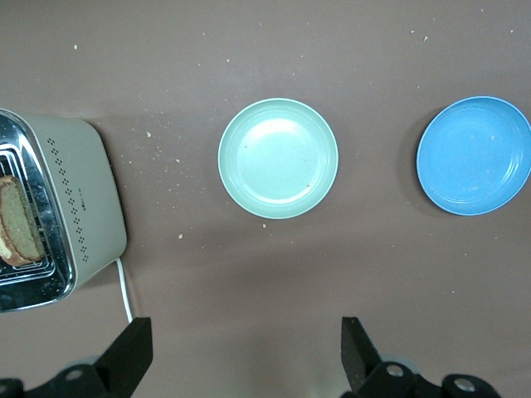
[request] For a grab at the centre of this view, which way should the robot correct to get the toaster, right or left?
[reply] left
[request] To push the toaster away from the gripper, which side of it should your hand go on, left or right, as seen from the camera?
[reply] right
